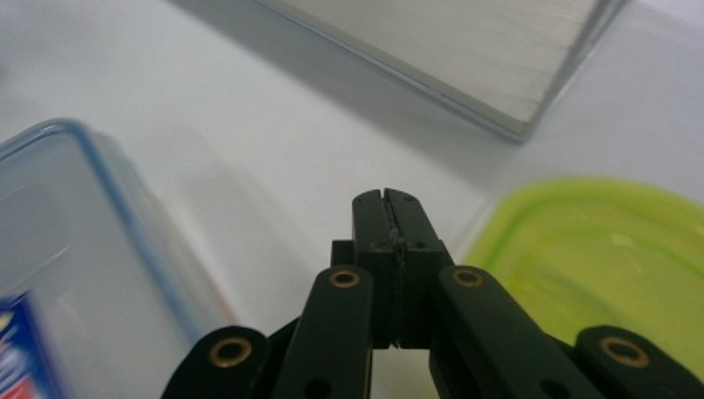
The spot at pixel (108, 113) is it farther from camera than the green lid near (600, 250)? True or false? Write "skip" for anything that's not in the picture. true
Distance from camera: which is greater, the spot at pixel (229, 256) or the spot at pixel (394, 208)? the spot at pixel (229, 256)
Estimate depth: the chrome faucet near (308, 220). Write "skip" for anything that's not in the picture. skip
